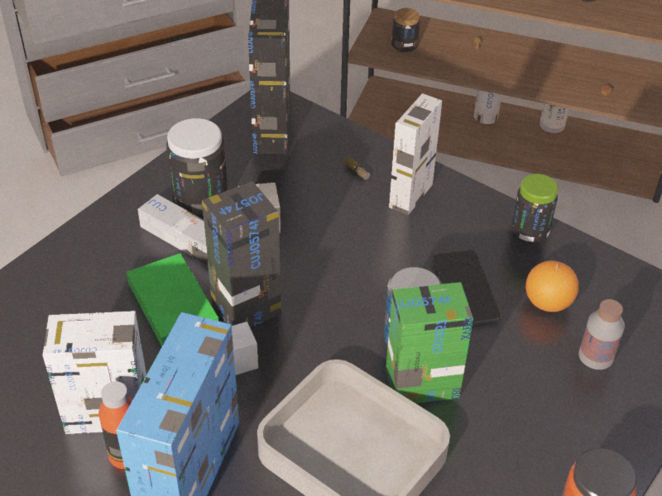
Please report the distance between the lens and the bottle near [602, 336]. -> 137 cm
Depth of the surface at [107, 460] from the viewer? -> 130 cm
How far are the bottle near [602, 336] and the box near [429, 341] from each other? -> 26 cm
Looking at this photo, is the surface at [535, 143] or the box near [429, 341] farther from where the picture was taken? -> the surface at [535, 143]
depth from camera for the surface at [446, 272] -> 153 cm
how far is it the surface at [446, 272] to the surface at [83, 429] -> 57 cm
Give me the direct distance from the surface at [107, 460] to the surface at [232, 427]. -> 16 cm
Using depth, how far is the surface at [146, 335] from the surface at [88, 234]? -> 23 cm
